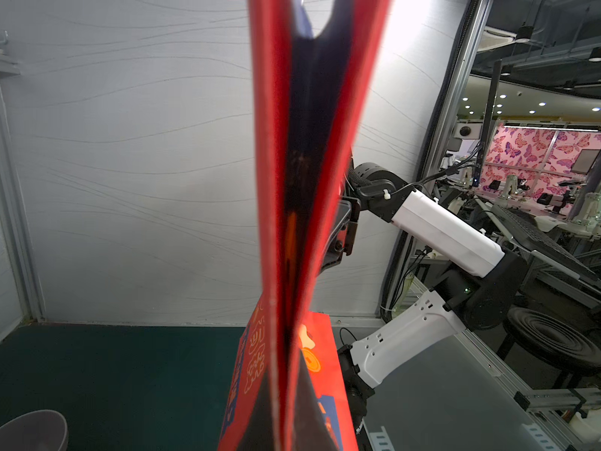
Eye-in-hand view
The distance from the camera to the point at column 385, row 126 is 66.2 centimetres.
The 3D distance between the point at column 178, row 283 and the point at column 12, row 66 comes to 55.9 centimetres.
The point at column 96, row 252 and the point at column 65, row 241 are 7.3 centimetres apart.
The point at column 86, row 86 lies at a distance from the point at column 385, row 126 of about 69.9 centimetres.
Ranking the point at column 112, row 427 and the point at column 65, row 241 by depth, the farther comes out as the point at column 65, row 241.
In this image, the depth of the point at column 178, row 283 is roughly 69.1 centimetres.
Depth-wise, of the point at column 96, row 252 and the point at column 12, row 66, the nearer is the point at column 12, row 66.
